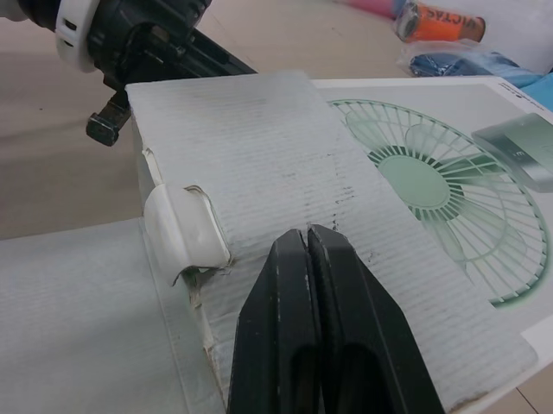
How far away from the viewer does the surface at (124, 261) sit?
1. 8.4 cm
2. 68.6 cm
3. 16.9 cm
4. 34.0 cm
3

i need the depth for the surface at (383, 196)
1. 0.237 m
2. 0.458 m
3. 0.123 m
3

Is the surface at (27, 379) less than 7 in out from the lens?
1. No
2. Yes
2

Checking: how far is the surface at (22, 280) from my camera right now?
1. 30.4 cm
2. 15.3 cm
2

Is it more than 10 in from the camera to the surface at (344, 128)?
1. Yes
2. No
2

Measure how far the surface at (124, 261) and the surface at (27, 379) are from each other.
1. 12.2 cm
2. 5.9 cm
2

